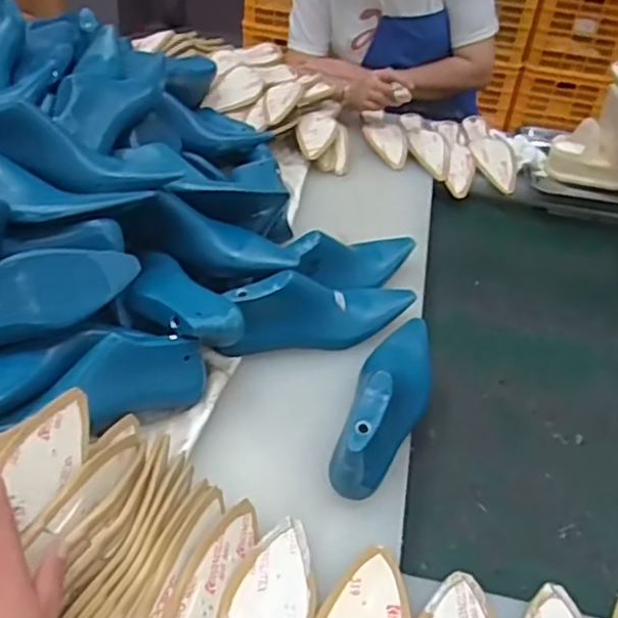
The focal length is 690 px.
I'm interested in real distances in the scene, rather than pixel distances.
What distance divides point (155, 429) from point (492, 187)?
0.888 m

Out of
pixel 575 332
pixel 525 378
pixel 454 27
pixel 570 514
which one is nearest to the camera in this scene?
pixel 570 514

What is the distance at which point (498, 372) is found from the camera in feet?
3.152

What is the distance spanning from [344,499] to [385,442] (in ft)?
0.241

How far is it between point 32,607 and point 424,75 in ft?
4.868

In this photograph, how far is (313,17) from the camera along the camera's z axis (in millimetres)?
1643

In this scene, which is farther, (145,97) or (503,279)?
(503,279)

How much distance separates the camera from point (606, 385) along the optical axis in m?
0.947

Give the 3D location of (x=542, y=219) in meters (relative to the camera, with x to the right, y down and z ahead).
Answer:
(0.468, -0.179, 1.374)

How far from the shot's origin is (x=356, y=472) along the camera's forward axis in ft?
2.248

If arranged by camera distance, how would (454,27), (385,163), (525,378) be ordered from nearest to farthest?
1. (525,378)
2. (385,163)
3. (454,27)

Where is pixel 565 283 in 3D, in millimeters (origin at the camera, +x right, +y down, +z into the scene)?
(441, -43, 1182)

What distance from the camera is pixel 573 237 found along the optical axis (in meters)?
1.334

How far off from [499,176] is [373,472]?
836mm

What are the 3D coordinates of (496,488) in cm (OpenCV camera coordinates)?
(22.3, 21.3, 81.1)

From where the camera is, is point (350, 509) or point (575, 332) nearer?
point (350, 509)

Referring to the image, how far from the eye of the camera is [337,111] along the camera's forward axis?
1.453 m

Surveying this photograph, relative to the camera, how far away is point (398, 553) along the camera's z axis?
0.665 m

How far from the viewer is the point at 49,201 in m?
0.782

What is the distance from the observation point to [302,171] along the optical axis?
1259mm

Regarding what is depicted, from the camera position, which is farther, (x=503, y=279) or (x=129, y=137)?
(x=503, y=279)

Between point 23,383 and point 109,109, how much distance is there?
411 mm

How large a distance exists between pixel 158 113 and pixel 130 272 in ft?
1.363
